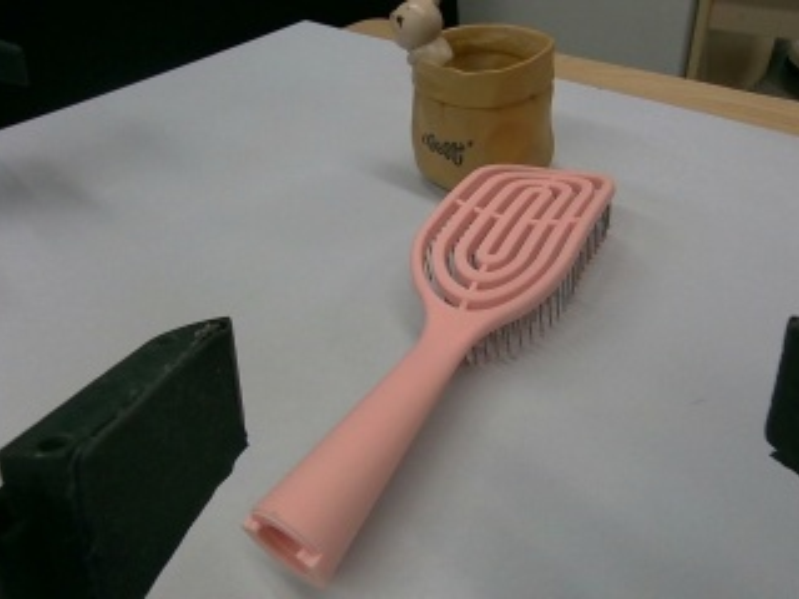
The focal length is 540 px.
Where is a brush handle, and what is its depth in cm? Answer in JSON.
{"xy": [308, 517], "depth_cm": 15.2}
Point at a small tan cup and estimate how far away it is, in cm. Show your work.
Location: (485, 93)
Endpoints: (413, 107), (550, 107)
Span in the image = 550 - 413 = 137 px
True span ≈ 7.5 cm
Distance = focal length * true span / span in the image = 540 * 7.5 / 137 = 29.6 cm
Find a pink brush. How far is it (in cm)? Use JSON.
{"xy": [510, 235], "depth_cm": 23.7}
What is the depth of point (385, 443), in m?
0.17
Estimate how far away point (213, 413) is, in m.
0.08
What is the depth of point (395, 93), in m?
0.45
